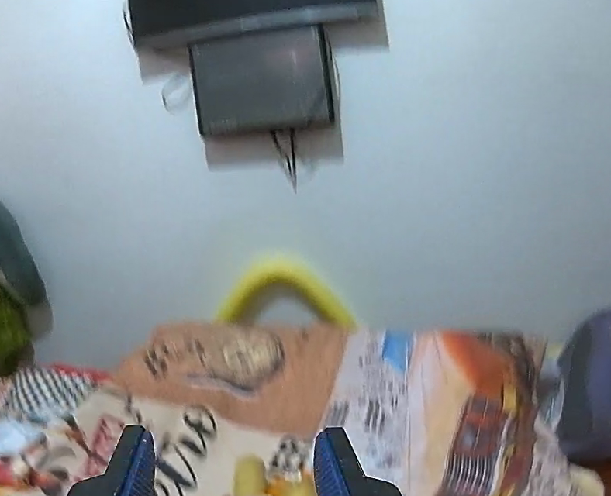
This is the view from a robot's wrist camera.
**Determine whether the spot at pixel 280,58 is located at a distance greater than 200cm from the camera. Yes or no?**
no

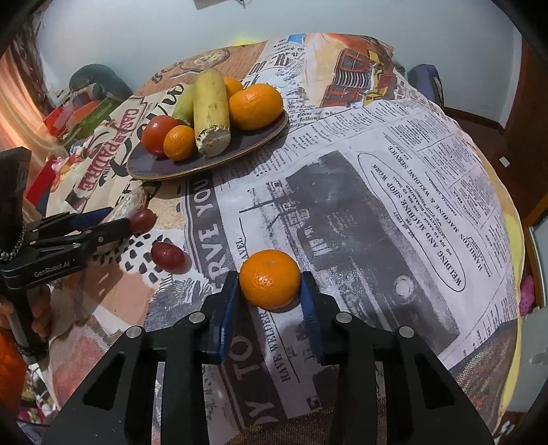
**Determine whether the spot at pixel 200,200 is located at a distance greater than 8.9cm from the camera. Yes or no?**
yes

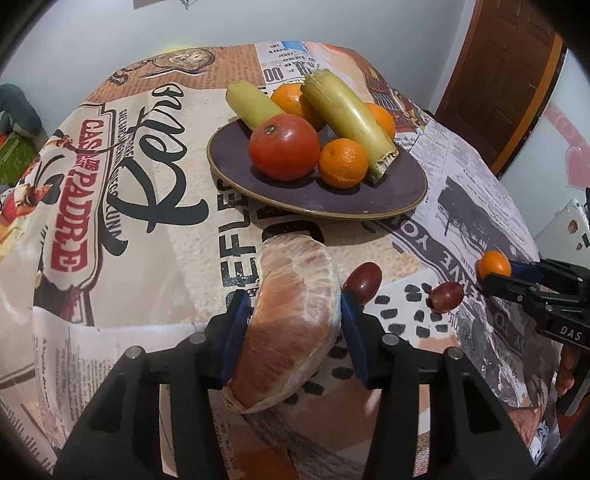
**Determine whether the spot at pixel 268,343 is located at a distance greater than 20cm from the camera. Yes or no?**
no

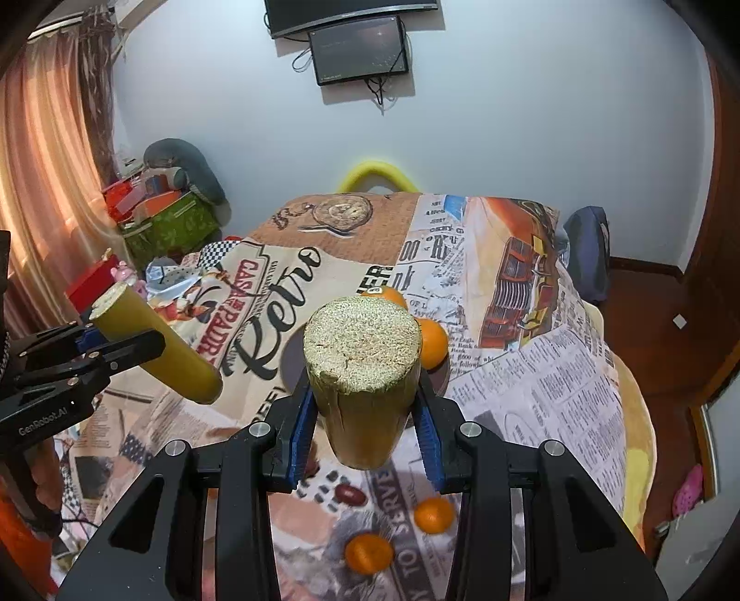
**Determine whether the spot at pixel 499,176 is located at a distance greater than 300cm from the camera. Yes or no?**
no

